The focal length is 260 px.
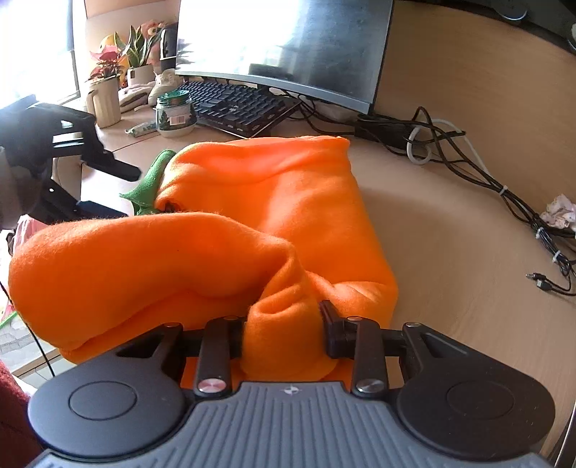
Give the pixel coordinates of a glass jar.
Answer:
[174,113]

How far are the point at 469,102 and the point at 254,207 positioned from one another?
0.393 metres

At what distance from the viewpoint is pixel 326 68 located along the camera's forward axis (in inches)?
11.23

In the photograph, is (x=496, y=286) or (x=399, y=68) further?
(x=399, y=68)

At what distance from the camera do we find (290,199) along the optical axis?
160 millimetres

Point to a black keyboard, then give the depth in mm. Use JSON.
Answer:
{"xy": [237, 108], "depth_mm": 405}

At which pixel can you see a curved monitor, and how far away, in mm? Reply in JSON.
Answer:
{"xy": [288, 47], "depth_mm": 311}

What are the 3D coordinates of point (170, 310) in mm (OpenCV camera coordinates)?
(-47, 29, 94)

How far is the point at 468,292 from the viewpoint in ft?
0.618

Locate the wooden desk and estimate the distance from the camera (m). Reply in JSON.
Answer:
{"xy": [450, 252], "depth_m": 0.226}

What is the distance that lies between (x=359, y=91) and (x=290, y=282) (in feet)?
0.849

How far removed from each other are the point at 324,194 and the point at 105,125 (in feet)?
1.970

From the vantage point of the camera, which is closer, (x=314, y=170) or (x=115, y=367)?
(x=115, y=367)

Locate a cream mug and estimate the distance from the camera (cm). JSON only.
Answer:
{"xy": [104, 100], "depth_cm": 44.2}

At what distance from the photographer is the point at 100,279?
7.5 centimetres

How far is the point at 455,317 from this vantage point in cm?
17.0

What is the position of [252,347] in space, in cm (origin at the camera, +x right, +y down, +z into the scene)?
(-1.3, 3.9, 8.8)

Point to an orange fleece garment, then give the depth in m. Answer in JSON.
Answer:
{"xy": [270, 201], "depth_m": 0.163}

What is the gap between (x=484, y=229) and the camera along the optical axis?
259mm

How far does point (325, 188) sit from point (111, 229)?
0.125 meters

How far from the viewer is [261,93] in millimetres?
432

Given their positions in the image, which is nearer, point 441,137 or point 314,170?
point 314,170

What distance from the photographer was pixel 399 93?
398 mm
